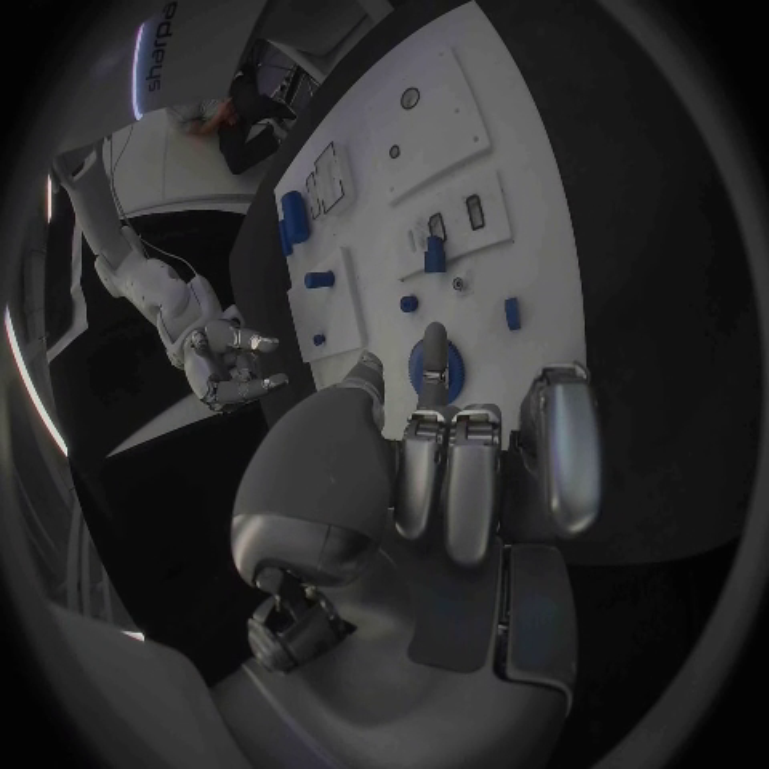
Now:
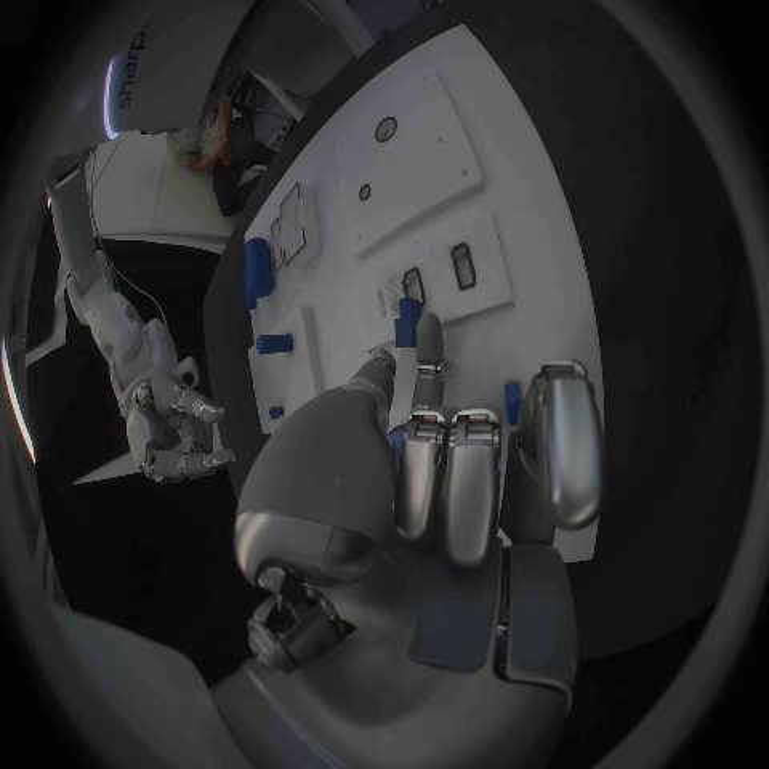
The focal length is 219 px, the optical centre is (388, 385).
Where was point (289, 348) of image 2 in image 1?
[330, 283]
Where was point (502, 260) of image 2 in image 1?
[504, 208]
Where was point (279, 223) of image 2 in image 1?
[314, 177]
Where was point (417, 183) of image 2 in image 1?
[438, 146]
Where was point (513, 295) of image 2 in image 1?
[512, 234]
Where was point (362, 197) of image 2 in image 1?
[393, 156]
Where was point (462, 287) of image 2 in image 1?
[474, 228]
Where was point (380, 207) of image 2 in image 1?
[408, 164]
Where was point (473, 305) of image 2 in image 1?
[483, 241]
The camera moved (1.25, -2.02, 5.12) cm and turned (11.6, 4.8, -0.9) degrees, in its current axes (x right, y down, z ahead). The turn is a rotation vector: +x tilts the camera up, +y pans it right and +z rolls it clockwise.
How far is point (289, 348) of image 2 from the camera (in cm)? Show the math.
Match in image 1: (330, 283)
Lens distortion: too large to triangulate
Estimated depth ≈ 21.5 cm
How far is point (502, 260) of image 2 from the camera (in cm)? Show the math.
Match in image 1: (504, 208)
Lens distortion: too large to triangulate
Estimated depth ≈ 11.5 cm
